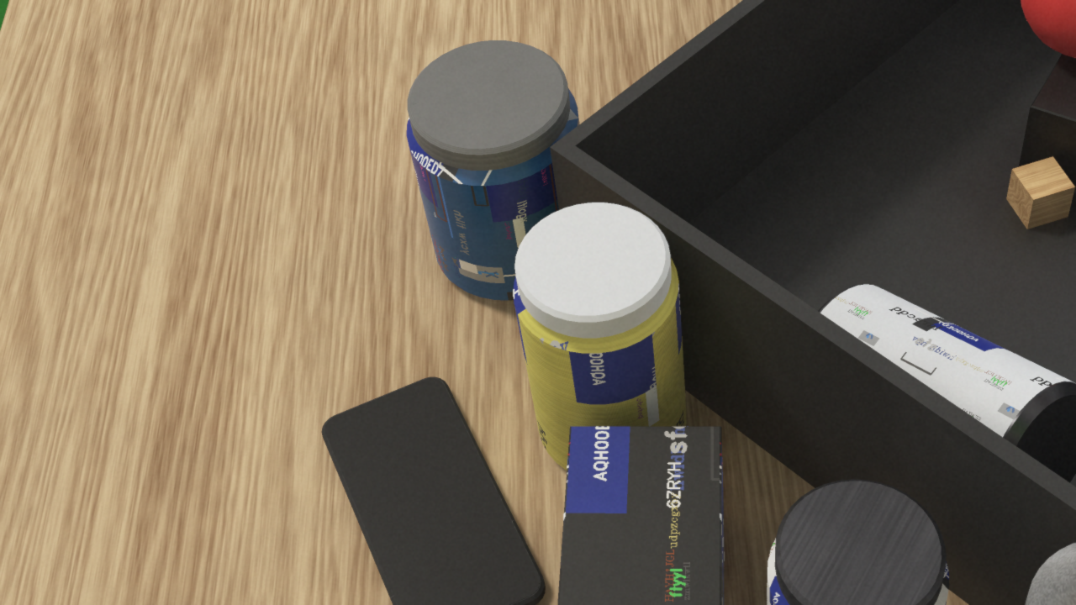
distance camera to pixel x=582, y=7 = 38.3 in
the jar located at x=487, y=155 distance from viewpoint = 29.4 in
range the phone located at x=429, y=502 to the cube located at x=1040, y=192 = 13.8 in
greater camera distance (pixel x=681, y=552, the phone located at x=429, y=502) = the phone located at x=429, y=502
depth reading for pixel x=1039, y=355 = 30.5 in
pixel x=751, y=136 z-depth = 33.4 in
